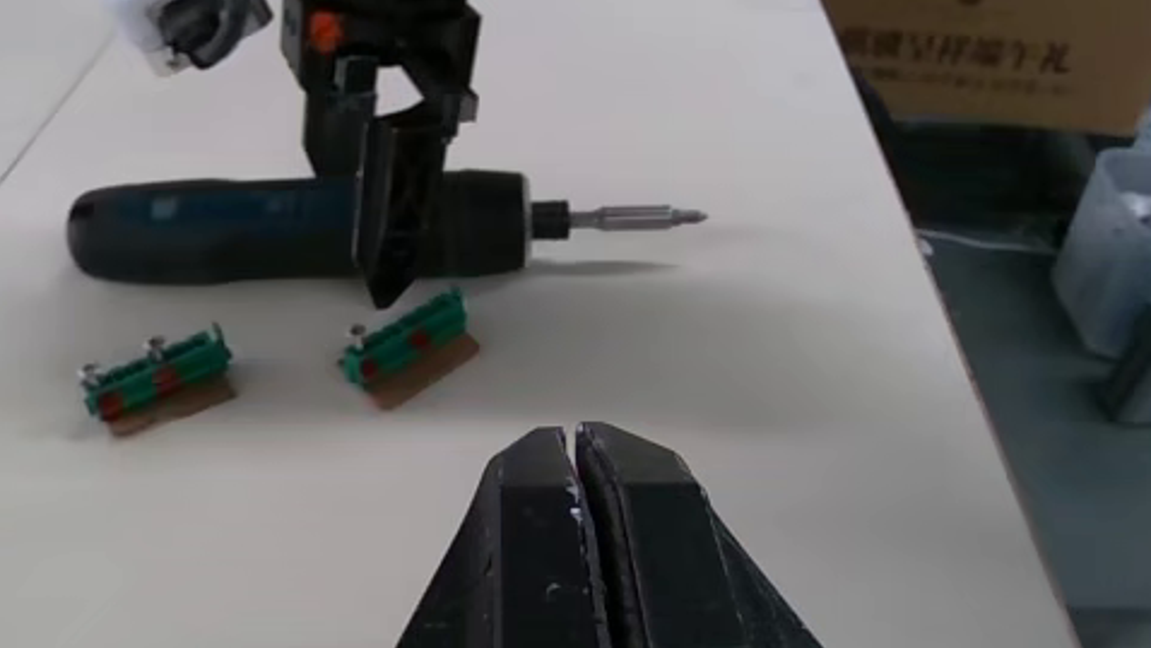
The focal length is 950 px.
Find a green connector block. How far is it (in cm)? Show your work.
Location: (439, 321)
Opposite edges: (344, 375), (464, 308)
Span in the image = sqrt((464 - 344)^2 + (375 - 308)^2) = 137 px
Real span ≈ 4.7 cm
Distance = focal length * real span / span in the image = 950 * 4.7 / 137 = 32.6 cm
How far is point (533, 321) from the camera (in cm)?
34.4
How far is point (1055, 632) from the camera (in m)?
0.252
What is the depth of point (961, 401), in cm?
31.3
